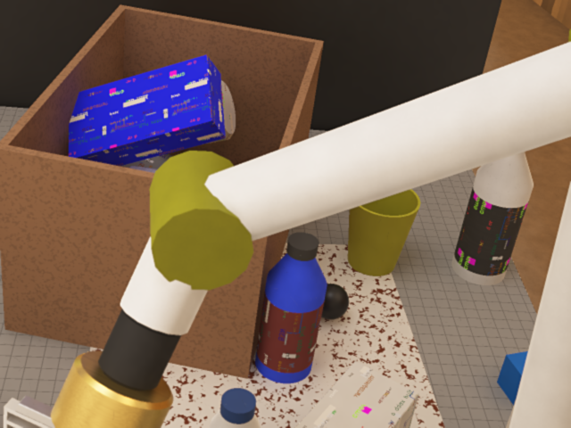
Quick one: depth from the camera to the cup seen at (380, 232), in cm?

108.2

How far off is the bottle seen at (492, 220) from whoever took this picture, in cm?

109.4

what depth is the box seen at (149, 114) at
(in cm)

99.3

